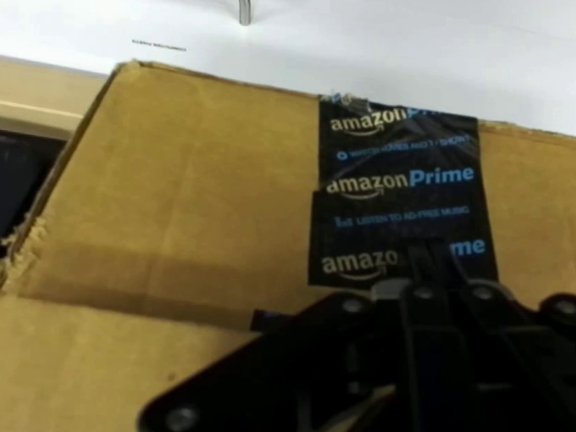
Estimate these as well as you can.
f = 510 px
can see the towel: False
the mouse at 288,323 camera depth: No mouse visible
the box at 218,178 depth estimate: 18.4 centimeters
